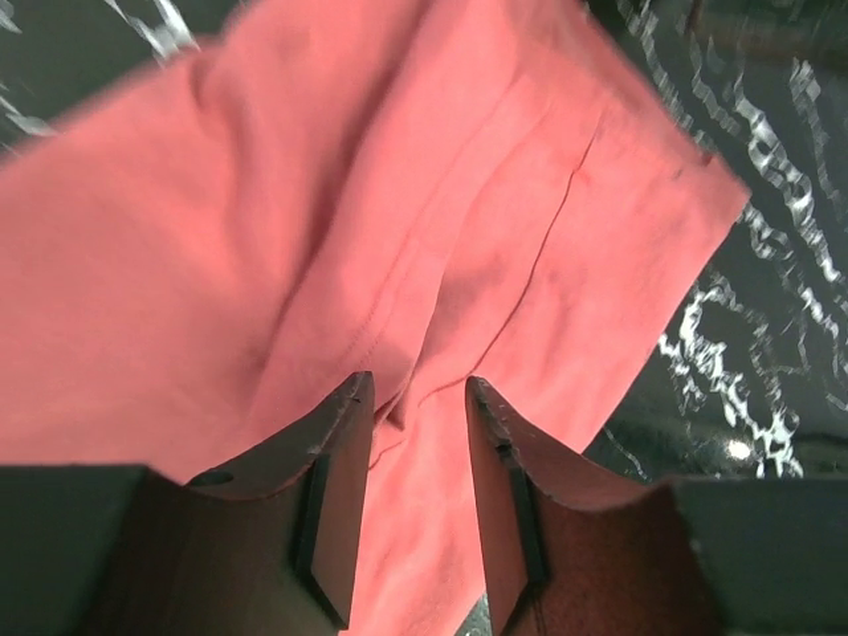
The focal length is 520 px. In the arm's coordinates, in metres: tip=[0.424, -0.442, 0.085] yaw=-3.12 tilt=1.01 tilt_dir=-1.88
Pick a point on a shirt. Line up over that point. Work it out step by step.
Shirt: at (398, 199)
Where the gripper would land: (355, 380)
Offset right in the image ≈ 0.008 m
Offset up in the image ≈ 0.067 m
Image right, in the arm's axes = (cos(yaw), sin(yaw)) = (cos(-3.12), sin(-3.12)) = (-1.000, -0.022)
Image up, in the arm's axes = (-sin(yaw), cos(yaw)) = (0.022, -1.000)
Move = offset right * image right + offset up * image up = 0.008 * (-1.000, -0.022) + 0.067 * (0.022, -1.000) = (-0.007, -0.067) m
Target = tip + move = (0.424, -0.442) + (-0.007, -0.067) = (0.417, -0.509) m
Distance to move = sqrt((-0.007)^2 + (-0.067)^2) = 0.067 m
Lined up before the move (within 0.02 m)? 0.067 >= 0.02, so no
